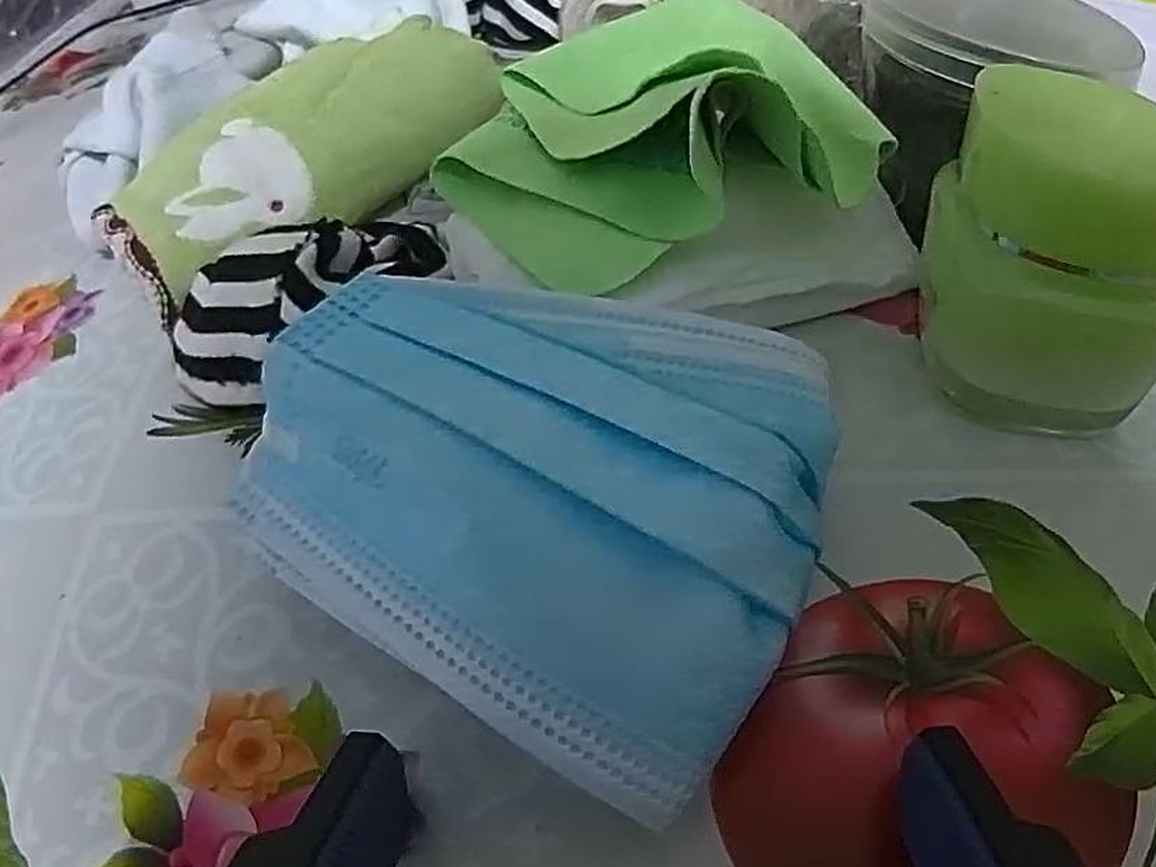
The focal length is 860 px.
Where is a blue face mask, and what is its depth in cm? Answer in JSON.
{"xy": [550, 497], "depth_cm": 11.2}
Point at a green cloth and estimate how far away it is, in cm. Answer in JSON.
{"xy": [605, 157], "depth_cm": 16.1}
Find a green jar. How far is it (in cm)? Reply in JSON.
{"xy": [1070, 214], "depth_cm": 12.3}
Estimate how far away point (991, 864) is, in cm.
8.3
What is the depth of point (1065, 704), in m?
0.13
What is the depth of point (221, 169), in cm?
18.1
